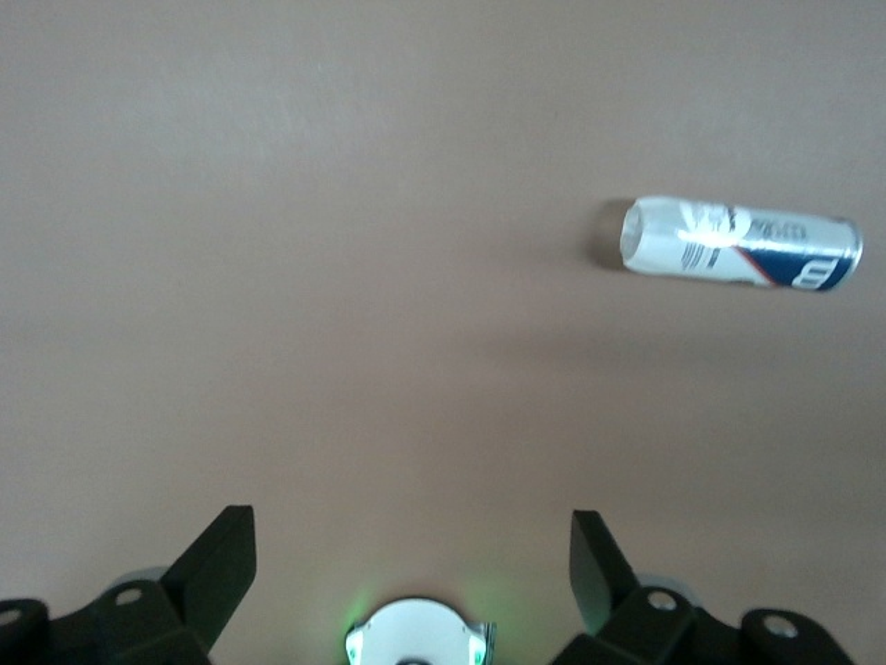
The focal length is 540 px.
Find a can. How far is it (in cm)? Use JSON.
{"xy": [672, 236], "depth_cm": 51.0}
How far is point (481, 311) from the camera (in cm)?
59.9
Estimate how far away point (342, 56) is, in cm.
52.4
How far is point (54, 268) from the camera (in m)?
0.581
